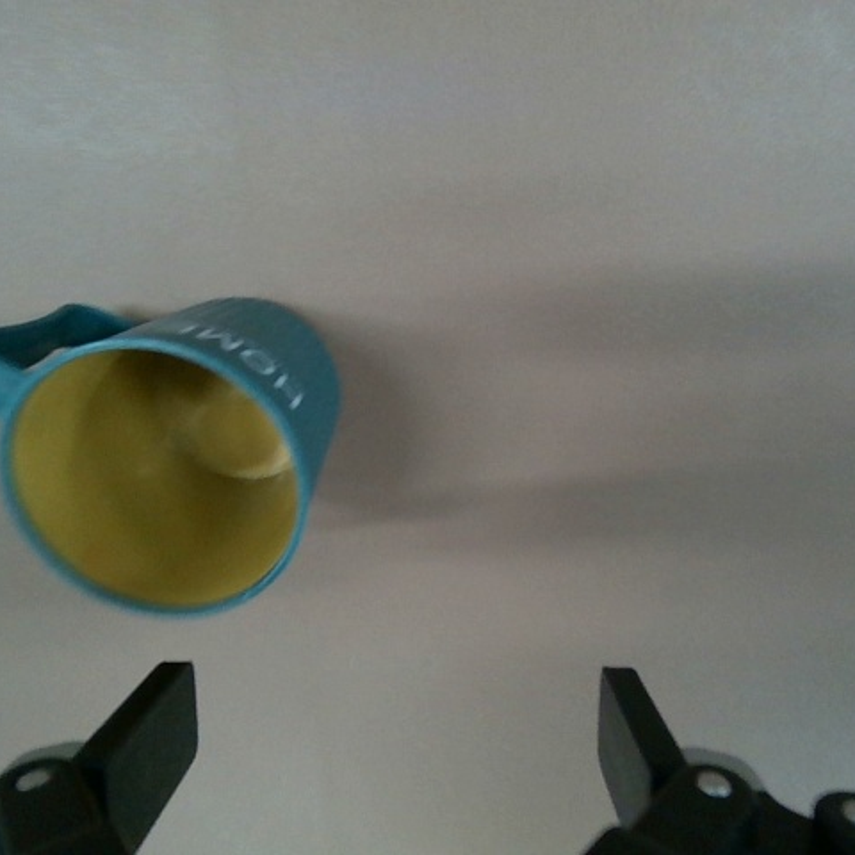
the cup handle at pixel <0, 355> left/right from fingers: 12 centimeters left
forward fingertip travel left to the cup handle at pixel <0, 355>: 5 centimeters
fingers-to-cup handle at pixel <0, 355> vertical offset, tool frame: 8 centimeters up
